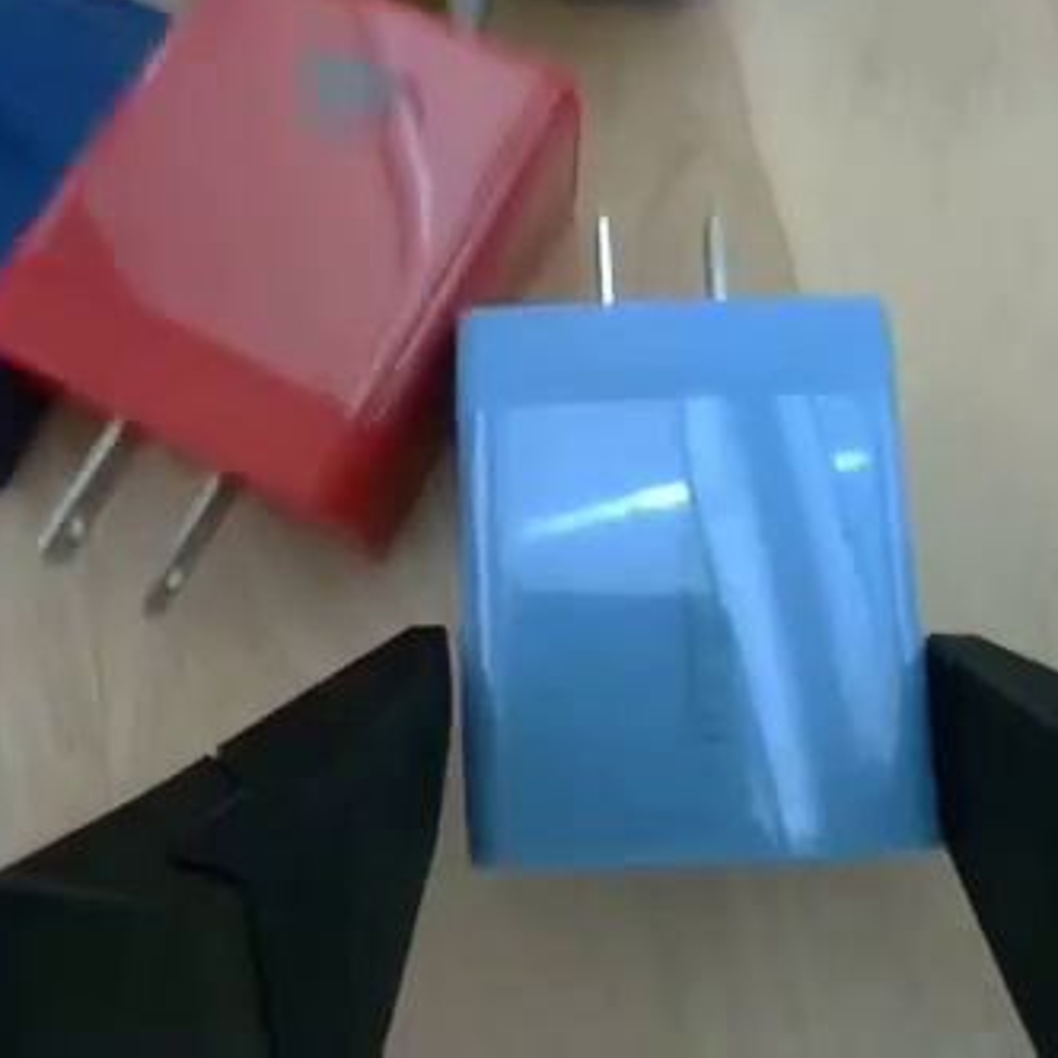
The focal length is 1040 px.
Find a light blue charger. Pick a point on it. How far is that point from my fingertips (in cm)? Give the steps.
Where the fingertips would meet: pixel (680, 666), depth ≈ 10.9 cm
Light blue charger: pixel (686, 581), depth ≈ 9.7 cm
Ahead = object depth − fingertip depth = 9.7 − 10.9 = -1.2 cm
Right of the fingertips ≈ -0.1 cm
Down from the fingertips ≈ -1.0 cm
Distance = √(ahead² + right² + down²) = √((-1.2)² + (-0.1)² + (-1.0)²) = 1.6 cm
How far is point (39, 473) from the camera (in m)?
0.126
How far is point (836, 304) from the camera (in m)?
0.103
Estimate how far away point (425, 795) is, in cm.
9.3
